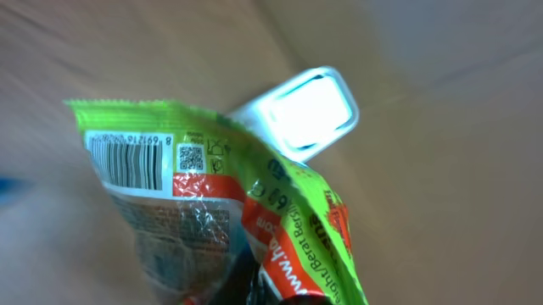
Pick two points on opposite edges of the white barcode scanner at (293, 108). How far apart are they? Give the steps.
Actual size ≈ 9.3 cm
Opposite edges: (279, 85), (319, 152)
Apparent size = √((319 − 279)² + (152 − 85)²) = 78 px
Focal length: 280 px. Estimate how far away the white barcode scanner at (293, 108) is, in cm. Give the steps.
Distance from the camera = focal length × actual size / apparent size = 280 × 9.3 / 78 = 33.4 cm
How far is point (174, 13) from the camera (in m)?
0.333
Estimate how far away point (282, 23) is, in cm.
42.3
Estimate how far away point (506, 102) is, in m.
0.309
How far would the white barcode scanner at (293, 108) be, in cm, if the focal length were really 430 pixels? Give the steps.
Distance from the camera = focal length × actual size / apparent size = 430 × 9.3 / 78 = 51.3 cm
